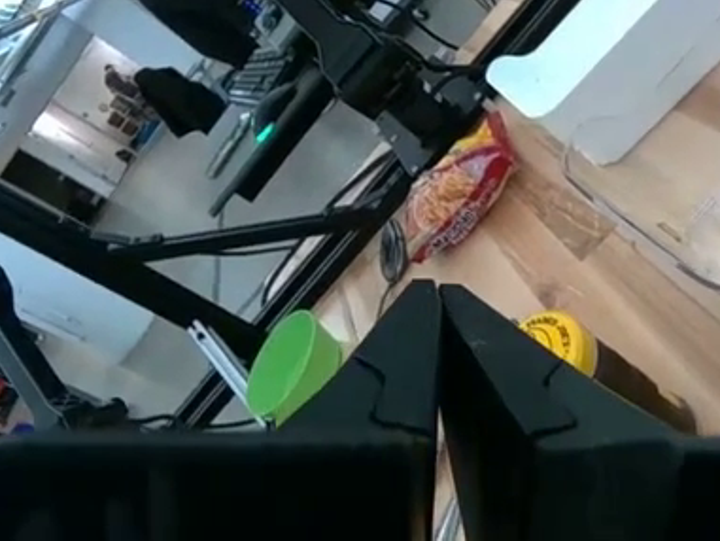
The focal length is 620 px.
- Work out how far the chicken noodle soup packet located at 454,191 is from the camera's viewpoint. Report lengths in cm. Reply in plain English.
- The range from the camera to the chicken noodle soup packet located at 454,191 is 57.7 centimetres.
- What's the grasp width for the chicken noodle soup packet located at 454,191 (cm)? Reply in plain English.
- The true width of the chicken noodle soup packet located at 454,191 is 6.9 centimetres.
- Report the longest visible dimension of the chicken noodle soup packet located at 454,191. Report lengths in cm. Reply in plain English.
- Judging from the image, the chicken noodle soup packet located at 454,191 is about 13.8 centimetres long.
